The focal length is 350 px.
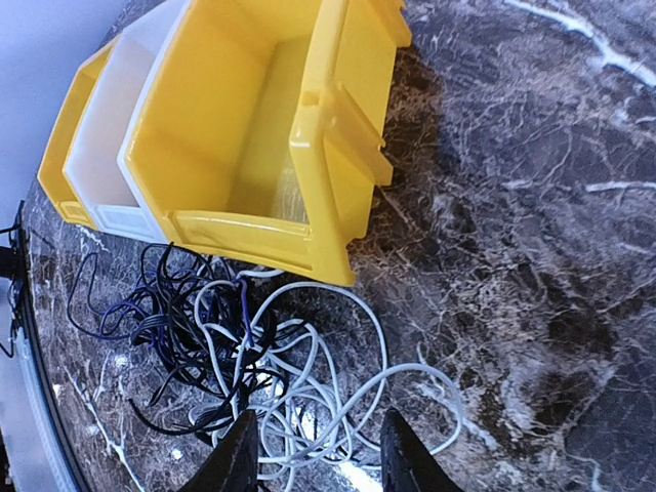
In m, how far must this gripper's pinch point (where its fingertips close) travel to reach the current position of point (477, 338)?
0.082

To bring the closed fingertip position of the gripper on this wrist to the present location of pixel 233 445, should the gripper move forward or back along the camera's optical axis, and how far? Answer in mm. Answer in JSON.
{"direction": "back", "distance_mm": 22}

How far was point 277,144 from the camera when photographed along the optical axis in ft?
0.704

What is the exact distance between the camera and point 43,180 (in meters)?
0.296

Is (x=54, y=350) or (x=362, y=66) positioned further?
(x=54, y=350)

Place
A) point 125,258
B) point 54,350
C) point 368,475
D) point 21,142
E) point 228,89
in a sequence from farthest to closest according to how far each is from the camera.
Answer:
point 21,142
point 54,350
point 125,258
point 228,89
point 368,475

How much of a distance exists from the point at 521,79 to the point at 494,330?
0.412ft

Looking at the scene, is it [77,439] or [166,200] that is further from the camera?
[77,439]

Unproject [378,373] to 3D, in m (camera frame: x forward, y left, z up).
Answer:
(0.157, -0.028, -0.060)

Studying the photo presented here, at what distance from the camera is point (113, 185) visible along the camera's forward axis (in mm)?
263

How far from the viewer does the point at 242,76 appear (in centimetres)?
21.6

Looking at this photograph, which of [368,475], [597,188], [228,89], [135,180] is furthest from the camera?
[228,89]

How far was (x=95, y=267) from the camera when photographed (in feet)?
1.058

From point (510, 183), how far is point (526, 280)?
0.145ft

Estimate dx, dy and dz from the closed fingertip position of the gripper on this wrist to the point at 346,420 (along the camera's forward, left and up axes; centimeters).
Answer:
(6.5, -1.4, -3.4)

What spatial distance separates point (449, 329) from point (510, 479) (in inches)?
3.02

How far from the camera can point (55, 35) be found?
1.667ft

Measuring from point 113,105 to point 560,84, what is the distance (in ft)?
1.048

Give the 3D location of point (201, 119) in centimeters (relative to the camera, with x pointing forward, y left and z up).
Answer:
(19.5, 7.1, 7.7)

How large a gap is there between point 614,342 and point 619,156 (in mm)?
83

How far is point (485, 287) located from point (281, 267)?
0.091 m

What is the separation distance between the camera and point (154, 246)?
10.41 inches

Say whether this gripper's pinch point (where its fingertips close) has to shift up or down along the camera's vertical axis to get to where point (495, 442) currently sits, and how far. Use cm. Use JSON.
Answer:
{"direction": "down", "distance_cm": 3.3}

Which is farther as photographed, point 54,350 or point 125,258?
point 54,350

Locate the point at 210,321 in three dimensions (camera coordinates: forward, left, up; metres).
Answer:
(0.182, 0.058, -0.040)

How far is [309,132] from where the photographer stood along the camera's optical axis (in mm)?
106

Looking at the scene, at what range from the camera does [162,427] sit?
226 mm
